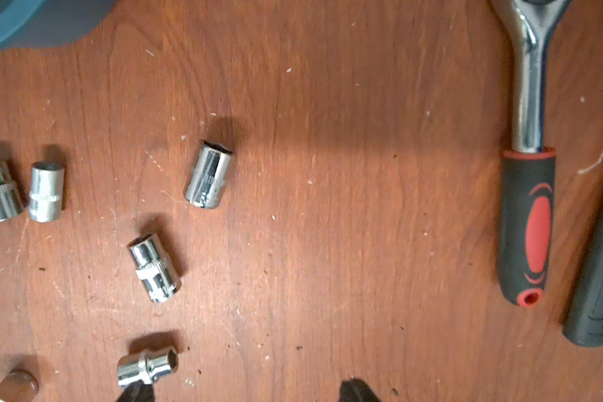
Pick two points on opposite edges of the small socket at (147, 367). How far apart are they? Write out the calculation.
Physical size ≈ 3.2 cm
Edges: (117, 372), (177, 363)
Size in pixels = √((177 - 117)² + (372 - 363)²) = 61 px
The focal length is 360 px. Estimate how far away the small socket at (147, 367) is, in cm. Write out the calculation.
Distance from the camera = focal length · physical size / size in pixels = 360 · 3.2 / 61 = 18.9 cm
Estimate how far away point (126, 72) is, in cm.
16.2
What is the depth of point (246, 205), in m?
0.175
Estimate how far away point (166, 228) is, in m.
0.181
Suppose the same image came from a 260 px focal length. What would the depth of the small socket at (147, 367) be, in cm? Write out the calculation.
Distance from the camera = focal length · physical size / size in pixels = 260 · 3.2 / 61 = 13.6 cm
